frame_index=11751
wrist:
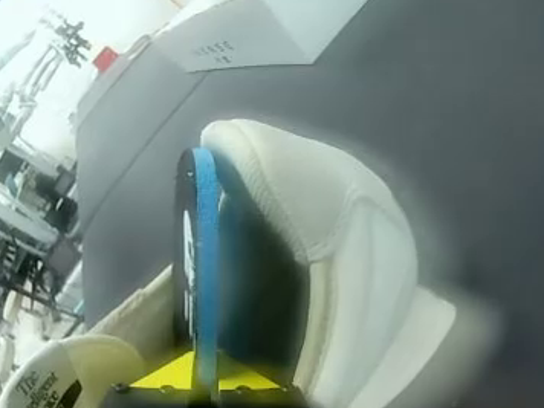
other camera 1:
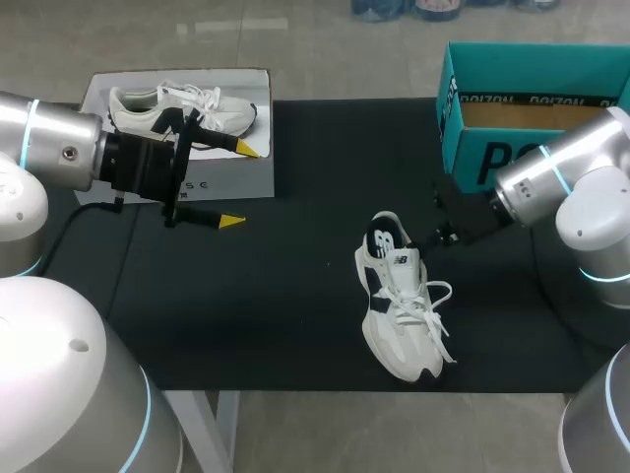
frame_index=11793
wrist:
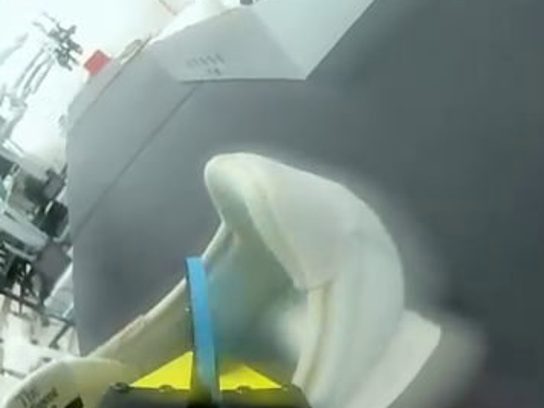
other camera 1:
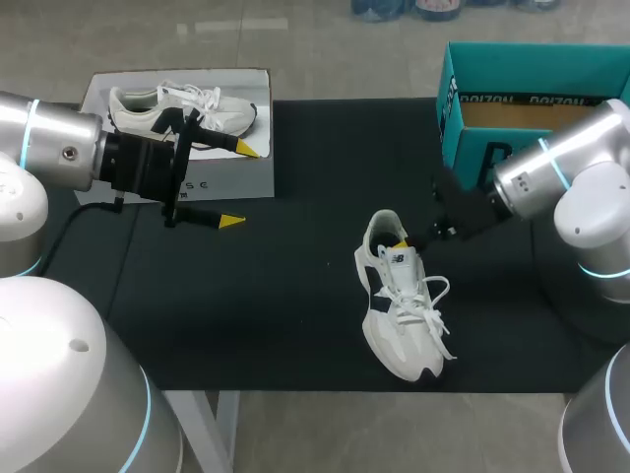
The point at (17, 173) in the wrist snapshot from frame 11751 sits 279 centimetres from the camera.
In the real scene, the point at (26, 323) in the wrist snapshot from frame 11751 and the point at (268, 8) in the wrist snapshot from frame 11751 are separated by 359 centimetres, point to point.
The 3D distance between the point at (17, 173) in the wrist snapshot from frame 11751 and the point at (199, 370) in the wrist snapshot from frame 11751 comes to 391 centimetres.
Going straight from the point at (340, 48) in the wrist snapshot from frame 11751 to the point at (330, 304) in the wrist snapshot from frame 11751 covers 30 centimetres.
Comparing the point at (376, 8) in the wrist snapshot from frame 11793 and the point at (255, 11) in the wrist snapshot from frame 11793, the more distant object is the point at (376, 8) in the wrist snapshot from frame 11793.
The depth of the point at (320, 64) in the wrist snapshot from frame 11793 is 33 centimetres.
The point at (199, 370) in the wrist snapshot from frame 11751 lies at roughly 8 centimetres from the camera.
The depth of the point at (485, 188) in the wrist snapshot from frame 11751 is 15 centimetres.
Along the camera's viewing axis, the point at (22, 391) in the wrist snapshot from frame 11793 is 8 centimetres out.
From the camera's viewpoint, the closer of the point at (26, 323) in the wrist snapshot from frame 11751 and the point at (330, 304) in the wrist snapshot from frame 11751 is the point at (330, 304) in the wrist snapshot from frame 11751.
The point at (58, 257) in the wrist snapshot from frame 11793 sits 158 centimetres from the camera.
